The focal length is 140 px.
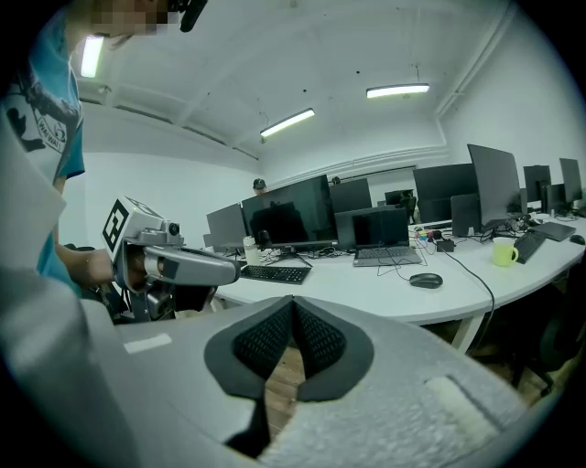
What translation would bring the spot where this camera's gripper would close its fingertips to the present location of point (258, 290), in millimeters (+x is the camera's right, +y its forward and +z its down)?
(-139, 452, 207)

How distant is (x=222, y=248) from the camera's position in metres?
1.275

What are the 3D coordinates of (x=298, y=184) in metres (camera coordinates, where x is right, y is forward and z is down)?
(0.030, 0.716, -0.245)

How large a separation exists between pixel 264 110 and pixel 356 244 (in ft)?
10.630

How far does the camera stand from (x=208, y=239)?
1.563 m

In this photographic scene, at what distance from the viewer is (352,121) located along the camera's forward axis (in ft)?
8.629

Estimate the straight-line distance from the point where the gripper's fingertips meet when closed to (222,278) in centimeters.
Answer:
6.6

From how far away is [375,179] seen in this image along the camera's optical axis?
3052 mm

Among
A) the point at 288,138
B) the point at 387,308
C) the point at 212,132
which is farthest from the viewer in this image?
the point at 288,138

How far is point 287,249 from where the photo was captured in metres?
1.029

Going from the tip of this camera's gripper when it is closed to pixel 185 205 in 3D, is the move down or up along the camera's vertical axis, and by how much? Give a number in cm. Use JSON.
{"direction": "up", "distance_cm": 50.1}

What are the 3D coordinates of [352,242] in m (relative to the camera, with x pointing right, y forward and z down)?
(0.376, 0.816, 0.079)

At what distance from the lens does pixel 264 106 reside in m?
2.262

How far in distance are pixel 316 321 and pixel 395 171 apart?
3.998 metres

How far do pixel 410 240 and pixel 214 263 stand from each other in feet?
3.154

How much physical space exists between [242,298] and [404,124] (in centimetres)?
414.8

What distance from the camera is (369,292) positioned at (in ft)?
1.282

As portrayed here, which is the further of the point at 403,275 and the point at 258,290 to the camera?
the point at 258,290

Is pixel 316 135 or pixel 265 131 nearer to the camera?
pixel 265 131

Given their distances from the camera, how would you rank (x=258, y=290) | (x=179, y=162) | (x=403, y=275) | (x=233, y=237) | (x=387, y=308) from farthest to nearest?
1. (x=179, y=162)
2. (x=233, y=237)
3. (x=258, y=290)
4. (x=403, y=275)
5. (x=387, y=308)

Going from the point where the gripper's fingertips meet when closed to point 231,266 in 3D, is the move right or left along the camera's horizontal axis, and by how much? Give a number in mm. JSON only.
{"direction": "left", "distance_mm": 55}

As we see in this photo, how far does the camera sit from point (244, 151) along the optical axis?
3.575 meters

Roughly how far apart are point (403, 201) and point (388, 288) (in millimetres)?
2552

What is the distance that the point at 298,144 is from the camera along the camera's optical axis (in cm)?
337.4

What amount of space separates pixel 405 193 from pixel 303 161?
2506 mm

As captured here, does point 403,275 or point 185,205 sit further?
point 185,205

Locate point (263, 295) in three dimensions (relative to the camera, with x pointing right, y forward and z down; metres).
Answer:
(-0.116, 0.512, 0.261)
